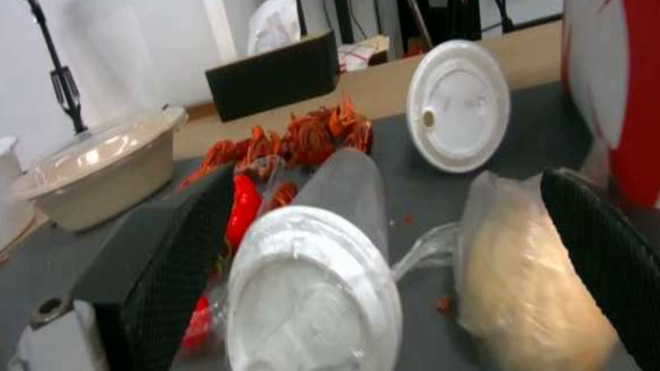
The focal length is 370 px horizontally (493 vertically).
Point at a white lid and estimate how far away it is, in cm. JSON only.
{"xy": [457, 110], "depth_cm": 34.5}
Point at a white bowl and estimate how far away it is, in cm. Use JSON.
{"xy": [114, 166], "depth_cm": 45.8}
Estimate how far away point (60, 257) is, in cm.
43.4
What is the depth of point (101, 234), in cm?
45.6
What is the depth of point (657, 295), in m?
0.08
